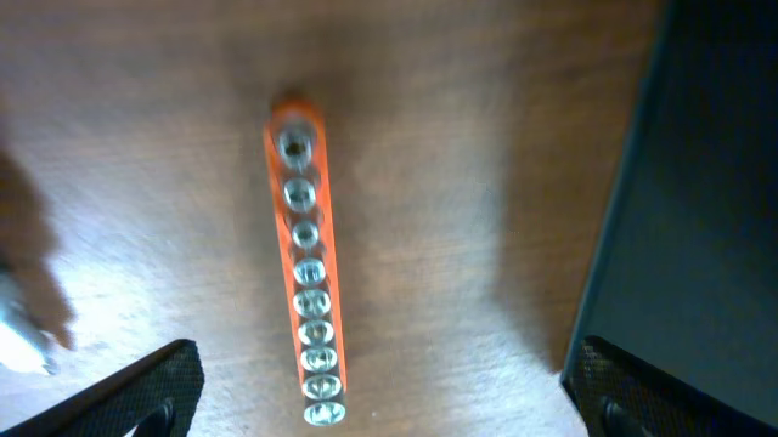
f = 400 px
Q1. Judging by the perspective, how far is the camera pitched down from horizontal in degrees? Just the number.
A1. 58

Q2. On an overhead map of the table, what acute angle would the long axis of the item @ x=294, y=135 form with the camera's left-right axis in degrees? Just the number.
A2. 90

